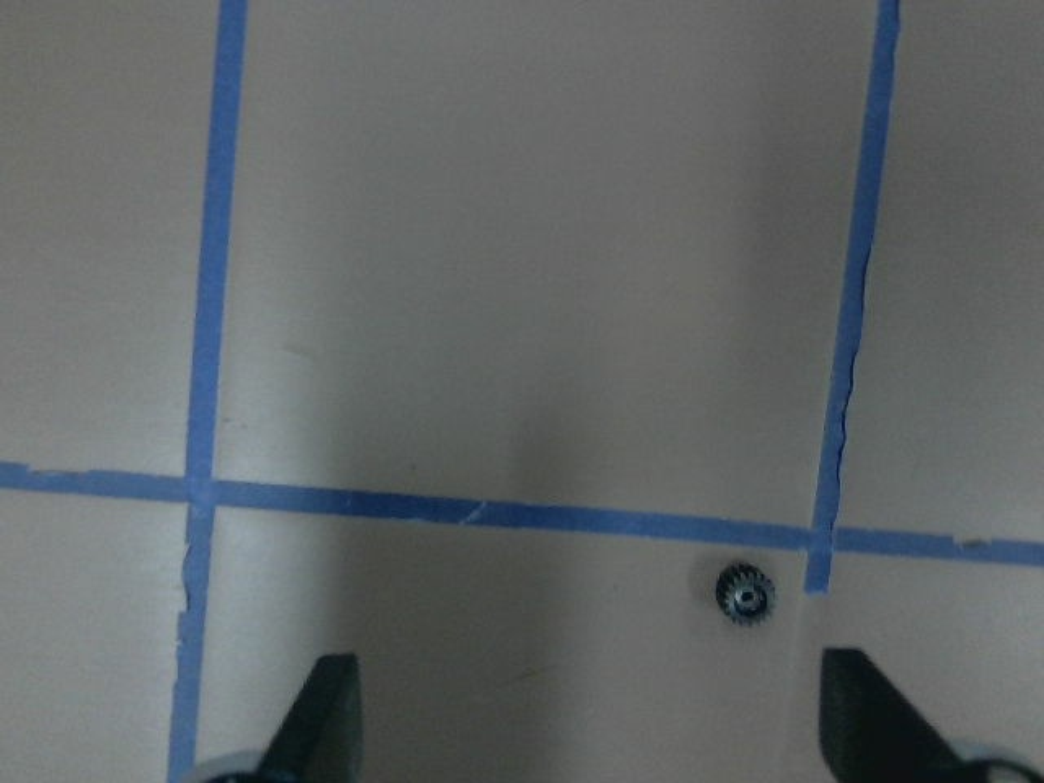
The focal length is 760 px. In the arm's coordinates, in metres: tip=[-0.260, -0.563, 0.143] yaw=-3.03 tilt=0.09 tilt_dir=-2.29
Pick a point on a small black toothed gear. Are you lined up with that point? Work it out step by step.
Small black toothed gear: pixel (744, 594)
Going straight down, the gripper lands at: (537, 524)
Offset right in the image ≈ 0.082 m
Offset up in the image ≈ -0.031 m
Image right, in the arm's axes = (cos(yaw), sin(yaw)) = (cos(-3.03), sin(-3.03)) = (-0.994, -0.111)
Image up, in the arm's axes = (-sin(yaw), cos(yaw)) = (0.111, -0.994)
Move = offset right · image right + offset up · image up = 0.082 · (-0.994, -0.111) + (-0.031) · (0.111, -0.994) = (-0.085, 0.022) m
Goal = tip + move = (-0.260, -0.563) + (-0.085, 0.022) = (-0.345, -0.541) m
Distance to move = √((-0.085)² + 0.022²) = 0.088 m
Lined up (within 0.02 m)? 0.088 ≥ 0.02, so no
